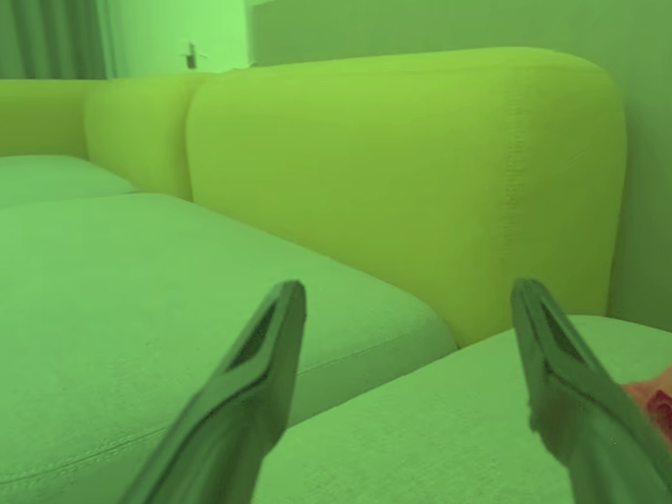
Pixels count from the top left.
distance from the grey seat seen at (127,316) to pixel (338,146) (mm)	449
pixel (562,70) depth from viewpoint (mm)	662
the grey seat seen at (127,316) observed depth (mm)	619
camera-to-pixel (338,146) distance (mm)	903
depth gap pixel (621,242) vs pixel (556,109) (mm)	176
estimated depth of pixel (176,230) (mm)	1003
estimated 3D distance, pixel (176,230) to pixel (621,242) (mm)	787
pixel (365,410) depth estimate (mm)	419
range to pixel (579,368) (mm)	77
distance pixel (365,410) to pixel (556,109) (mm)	464
